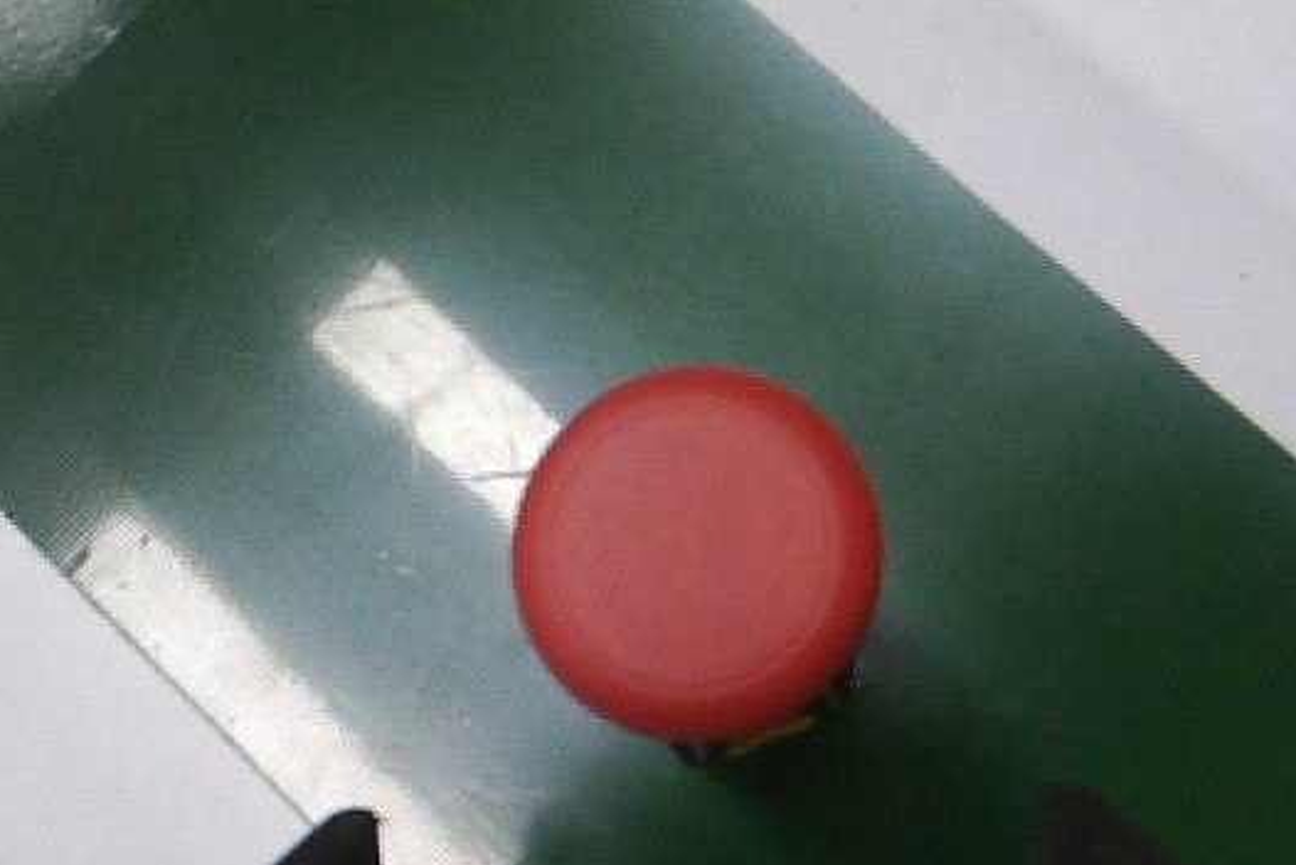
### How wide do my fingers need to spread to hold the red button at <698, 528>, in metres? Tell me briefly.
roughly 0.032 m

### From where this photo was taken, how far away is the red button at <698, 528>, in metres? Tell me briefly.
Somewhere near 0.104 m.

